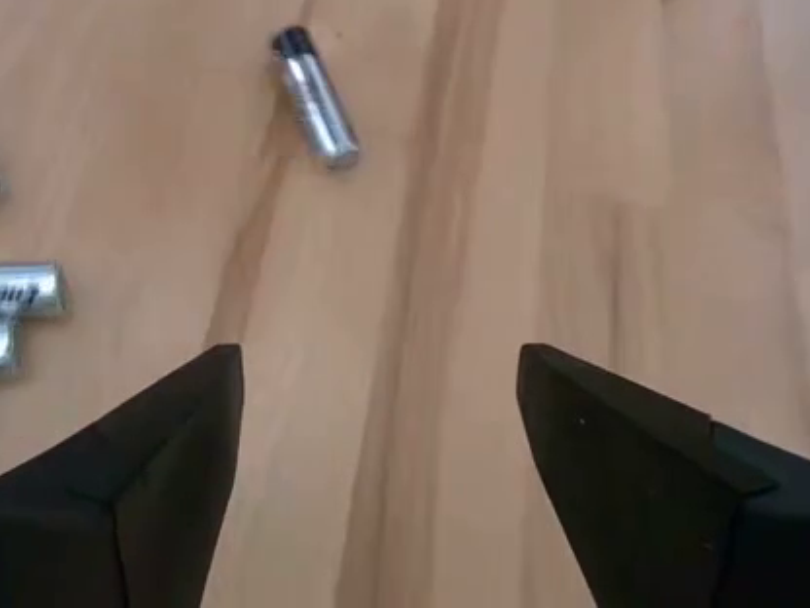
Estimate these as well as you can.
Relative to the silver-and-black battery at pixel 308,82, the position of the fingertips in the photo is lower.
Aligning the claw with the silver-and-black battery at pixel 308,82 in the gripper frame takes 1.8 cm to the left and 4.1 cm up.
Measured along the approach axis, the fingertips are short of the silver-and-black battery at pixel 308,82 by 11.7 cm.
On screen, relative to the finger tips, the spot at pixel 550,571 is lower.
